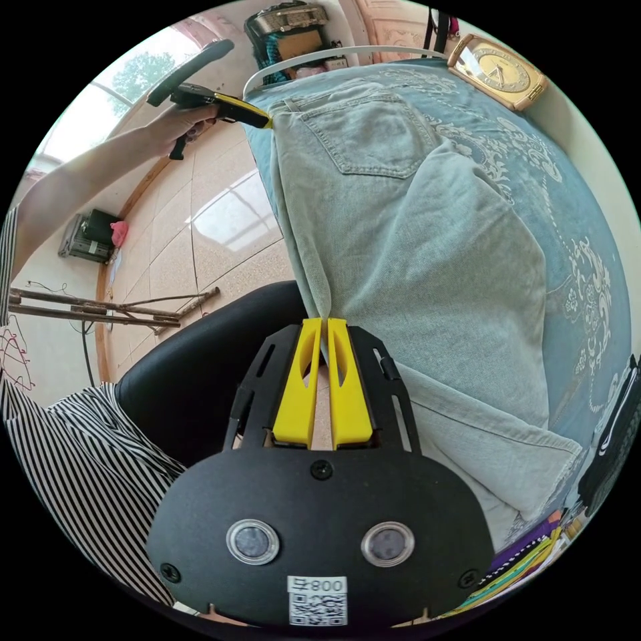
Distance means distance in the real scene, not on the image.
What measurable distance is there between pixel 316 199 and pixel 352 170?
0.077 meters

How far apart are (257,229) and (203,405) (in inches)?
40.64

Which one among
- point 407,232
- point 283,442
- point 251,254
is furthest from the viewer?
point 251,254

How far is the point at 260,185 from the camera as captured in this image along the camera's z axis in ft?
3.210

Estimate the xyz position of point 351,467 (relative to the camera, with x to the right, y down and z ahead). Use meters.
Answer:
(0.008, 0.040, 0.045)

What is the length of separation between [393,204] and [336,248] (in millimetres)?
109

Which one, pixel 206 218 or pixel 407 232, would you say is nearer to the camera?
pixel 407 232

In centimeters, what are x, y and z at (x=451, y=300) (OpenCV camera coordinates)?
(14.2, -3.0, 18.3)

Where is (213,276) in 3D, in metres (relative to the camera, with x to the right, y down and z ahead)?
(-0.678, -0.308, 1.014)

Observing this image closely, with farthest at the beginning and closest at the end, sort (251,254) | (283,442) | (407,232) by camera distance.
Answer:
(251,254) > (407,232) > (283,442)

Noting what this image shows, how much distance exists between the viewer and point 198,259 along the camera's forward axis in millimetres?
1047

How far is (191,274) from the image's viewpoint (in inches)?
41.53

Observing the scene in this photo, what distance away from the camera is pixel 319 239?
0.233 m

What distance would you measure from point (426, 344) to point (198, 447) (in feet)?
1.108

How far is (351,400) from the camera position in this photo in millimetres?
71

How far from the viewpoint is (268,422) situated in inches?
2.45

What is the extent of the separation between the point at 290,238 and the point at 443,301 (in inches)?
8.06

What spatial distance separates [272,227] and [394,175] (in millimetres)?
893

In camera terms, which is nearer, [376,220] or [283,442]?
[283,442]

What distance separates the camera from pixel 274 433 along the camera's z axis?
0.198ft

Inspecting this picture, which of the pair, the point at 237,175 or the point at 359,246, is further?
the point at 237,175

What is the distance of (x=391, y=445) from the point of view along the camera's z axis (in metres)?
0.056

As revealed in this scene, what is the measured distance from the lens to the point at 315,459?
0.047m
